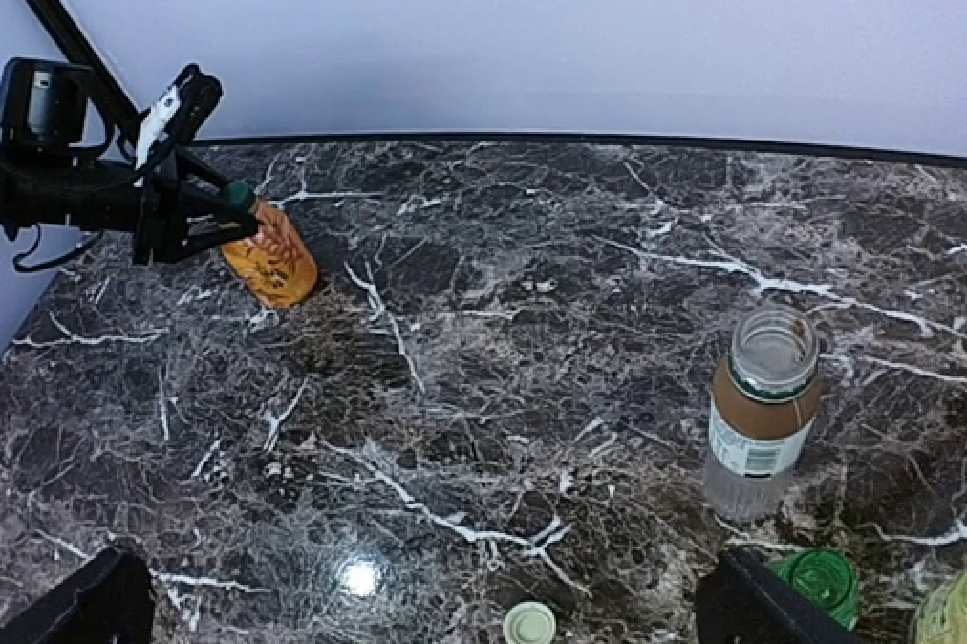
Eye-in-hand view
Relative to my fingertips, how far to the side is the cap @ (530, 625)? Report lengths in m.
right 0.061
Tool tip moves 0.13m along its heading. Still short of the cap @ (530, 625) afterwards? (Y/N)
Y
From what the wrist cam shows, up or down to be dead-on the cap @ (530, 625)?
down
